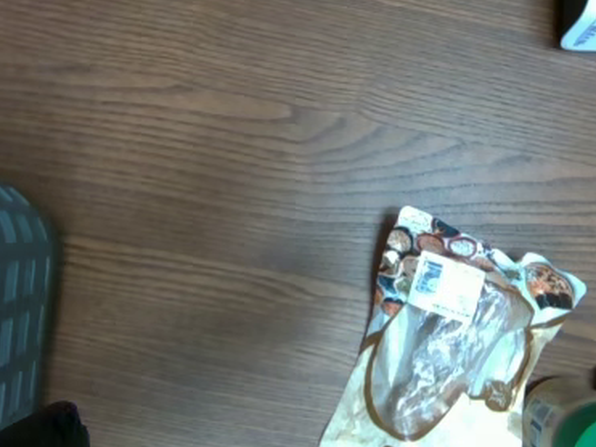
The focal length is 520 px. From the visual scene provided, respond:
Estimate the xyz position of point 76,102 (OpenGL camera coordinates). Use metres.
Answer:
(-0.159, 0.087, -0.399)

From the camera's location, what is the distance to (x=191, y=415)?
394mm

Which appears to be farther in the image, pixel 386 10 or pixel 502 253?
pixel 386 10

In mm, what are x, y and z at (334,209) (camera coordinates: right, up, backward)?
(29, 10, -393)

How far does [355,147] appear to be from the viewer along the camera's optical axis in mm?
393

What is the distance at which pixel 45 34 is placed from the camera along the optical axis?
1.314 feet

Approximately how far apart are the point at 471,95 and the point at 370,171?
97 mm

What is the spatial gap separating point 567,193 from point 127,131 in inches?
13.22

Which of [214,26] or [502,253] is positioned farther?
[214,26]

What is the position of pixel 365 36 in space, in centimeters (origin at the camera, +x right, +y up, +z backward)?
(5.1, 14.0, -39.4)

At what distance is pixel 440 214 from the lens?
1.281ft

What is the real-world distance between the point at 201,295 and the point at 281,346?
7.1 cm

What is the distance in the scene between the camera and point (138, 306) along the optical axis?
1.300 feet

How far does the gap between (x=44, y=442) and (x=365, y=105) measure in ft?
1.134

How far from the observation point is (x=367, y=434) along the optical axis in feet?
1.229

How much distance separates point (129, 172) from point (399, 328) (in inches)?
8.94

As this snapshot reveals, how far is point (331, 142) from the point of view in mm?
394

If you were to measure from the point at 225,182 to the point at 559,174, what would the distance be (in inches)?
10.07

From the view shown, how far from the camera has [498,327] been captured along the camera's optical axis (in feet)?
1.188

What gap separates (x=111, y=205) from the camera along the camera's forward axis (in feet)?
1.305

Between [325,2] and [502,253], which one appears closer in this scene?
[502,253]
